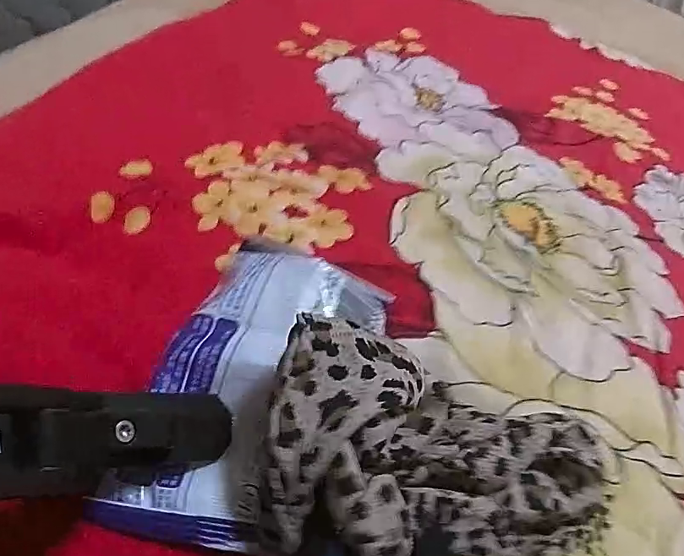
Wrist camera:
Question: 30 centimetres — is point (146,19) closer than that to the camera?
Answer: no

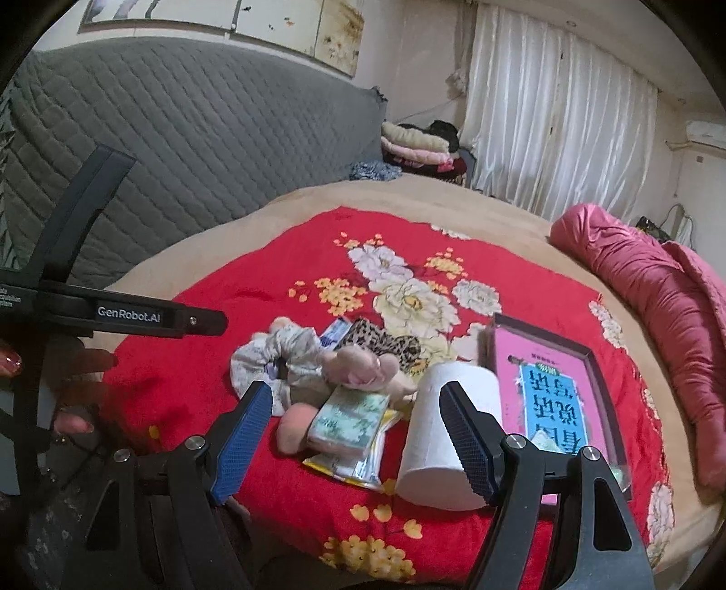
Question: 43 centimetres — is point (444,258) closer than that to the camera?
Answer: no

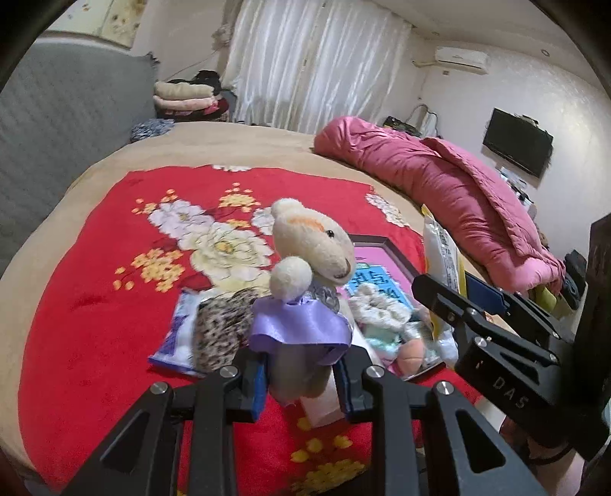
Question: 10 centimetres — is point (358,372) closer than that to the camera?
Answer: yes

